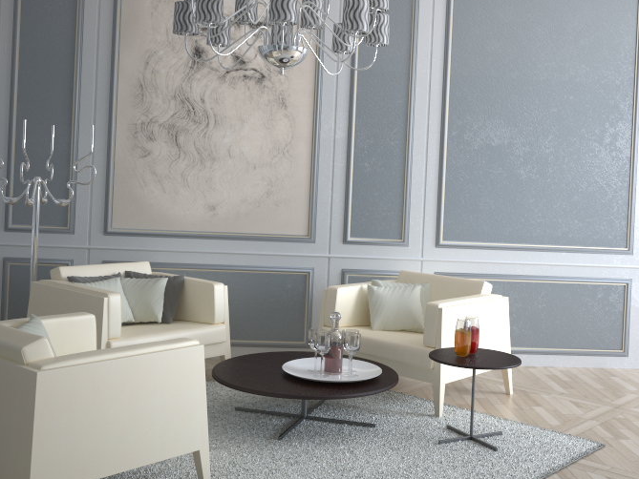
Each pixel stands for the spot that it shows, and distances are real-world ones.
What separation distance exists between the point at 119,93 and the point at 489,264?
2.54 metres

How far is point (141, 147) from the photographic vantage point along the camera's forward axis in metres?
5.21

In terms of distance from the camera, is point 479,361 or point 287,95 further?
point 287,95

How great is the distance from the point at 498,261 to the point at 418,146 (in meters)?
0.89

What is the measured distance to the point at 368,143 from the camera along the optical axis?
5277 mm

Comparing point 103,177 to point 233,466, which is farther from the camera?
point 103,177

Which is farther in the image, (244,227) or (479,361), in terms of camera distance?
(244,227)

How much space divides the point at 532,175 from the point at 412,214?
2.67 ft

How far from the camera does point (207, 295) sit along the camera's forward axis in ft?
15.3

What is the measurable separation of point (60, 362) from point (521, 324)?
3.42 metres

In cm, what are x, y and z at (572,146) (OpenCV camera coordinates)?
(162, -60, 535)

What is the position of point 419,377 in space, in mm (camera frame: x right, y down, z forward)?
(503, 688, 4283)

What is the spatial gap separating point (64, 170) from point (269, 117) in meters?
1.29

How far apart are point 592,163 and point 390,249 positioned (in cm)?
142

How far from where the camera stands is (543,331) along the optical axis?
5.44 meters

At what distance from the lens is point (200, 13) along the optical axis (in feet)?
11.4

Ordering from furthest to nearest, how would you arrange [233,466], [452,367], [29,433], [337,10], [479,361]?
1. [337,10]
2. [452,367]
3. [479,361]
4. [233,466]
5. [29,433]

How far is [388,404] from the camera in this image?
4395 millimetres

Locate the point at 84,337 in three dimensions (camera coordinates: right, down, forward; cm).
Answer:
(-96, 40, 356)

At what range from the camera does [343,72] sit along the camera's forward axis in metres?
5.23

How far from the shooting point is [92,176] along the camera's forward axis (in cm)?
521

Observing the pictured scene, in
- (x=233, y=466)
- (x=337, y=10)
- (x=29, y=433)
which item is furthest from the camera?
(x=337, y=10)

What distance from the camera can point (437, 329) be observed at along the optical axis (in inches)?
166
